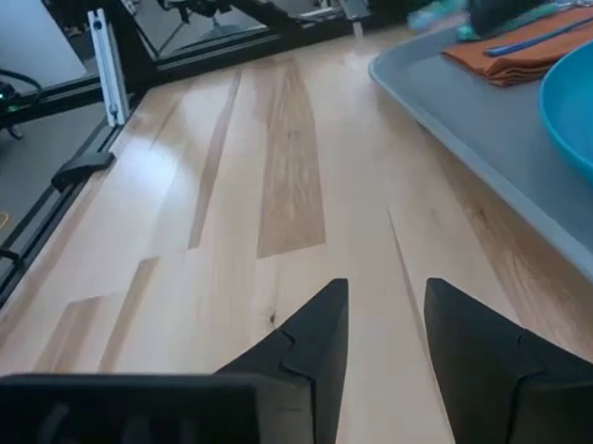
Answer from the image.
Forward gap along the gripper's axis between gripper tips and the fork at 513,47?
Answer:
Roughly 31.9 centimetres ahead of the tips.
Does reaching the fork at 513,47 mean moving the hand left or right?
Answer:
The fork at 513,47? right.
